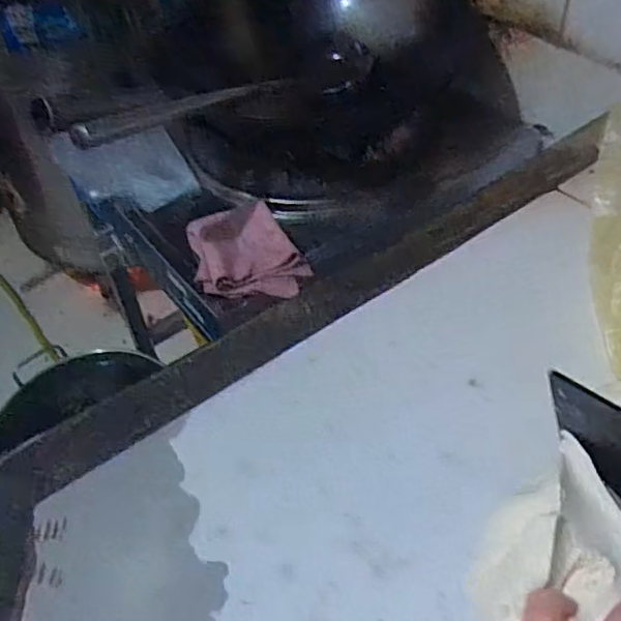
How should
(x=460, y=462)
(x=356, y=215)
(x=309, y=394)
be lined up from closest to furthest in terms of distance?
1. (x=460, y=462)
2. (x=309, y=394)
3. (x=356, y=215)

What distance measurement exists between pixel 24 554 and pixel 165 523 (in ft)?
0.278

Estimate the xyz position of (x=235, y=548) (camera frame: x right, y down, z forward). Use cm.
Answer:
(-4.5, 14.4, 39.8)

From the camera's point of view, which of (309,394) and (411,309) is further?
(411,309)

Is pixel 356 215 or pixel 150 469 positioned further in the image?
pixel 356 215

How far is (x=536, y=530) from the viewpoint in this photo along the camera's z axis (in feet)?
1.072

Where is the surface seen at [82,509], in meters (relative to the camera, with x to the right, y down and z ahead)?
(-0.145, 0.126, 0.417)

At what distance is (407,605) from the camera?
1.216ft

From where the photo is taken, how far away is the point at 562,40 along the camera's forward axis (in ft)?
2.715

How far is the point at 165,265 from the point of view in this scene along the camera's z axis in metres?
0.771

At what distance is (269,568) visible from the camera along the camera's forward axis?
0.391 metres

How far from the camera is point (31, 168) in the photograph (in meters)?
1.341

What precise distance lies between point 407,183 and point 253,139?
19.5 centimetres

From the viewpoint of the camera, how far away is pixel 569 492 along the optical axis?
347 millimetres

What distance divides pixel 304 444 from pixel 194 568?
0.347ft

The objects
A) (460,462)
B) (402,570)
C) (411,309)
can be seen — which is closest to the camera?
(402,570)

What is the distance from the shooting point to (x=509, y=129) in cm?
90.5

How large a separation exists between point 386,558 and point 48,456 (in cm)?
23.4

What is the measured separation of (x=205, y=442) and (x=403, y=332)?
0.170m

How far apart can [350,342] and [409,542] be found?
159mm

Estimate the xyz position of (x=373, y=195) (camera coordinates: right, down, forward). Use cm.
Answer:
(7.7, -14.2, 80.9)

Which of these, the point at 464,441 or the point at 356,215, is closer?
the point at 464,441

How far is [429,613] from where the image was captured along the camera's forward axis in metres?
0.366
